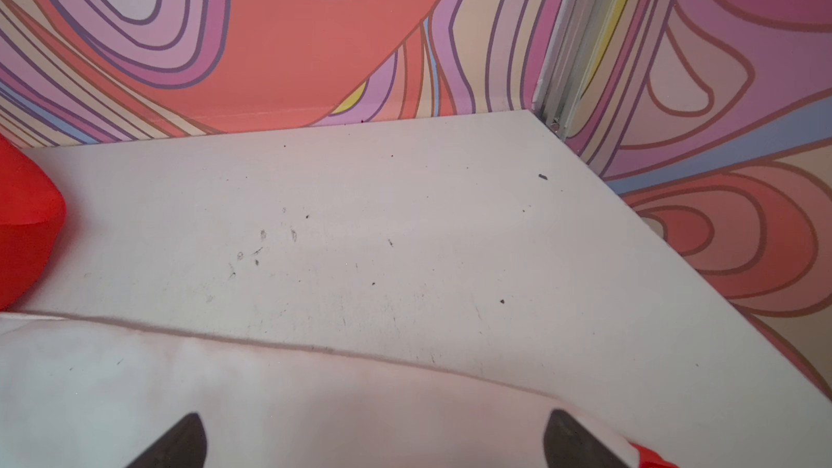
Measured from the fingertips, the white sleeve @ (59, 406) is 0.18 meters away.
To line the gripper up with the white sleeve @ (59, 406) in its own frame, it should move 0.16 meters to the left and 0.06 meters down.
